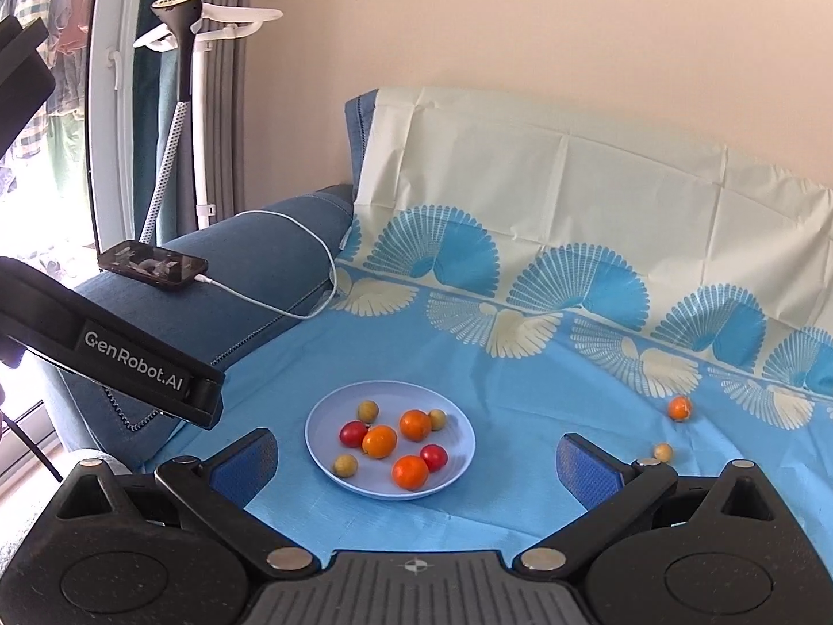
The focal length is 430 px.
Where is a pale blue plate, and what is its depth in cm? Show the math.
Pixel: (322, 437)
Edge pixels: (304, 432), (475, 448)
Size in pixels = √((475 - 304)² + (448 - 432)²) = 172 px
Physical size ≈ 19.3 cm
Depth = focal length × physical size / size in pixels = 430 × 19.3 / 172 = 48.2 cm
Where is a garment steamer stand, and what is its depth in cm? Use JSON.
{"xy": [183, 91], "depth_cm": 70.7}
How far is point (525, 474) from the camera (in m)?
0.466
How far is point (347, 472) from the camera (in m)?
0.426
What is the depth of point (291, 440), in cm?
47.2
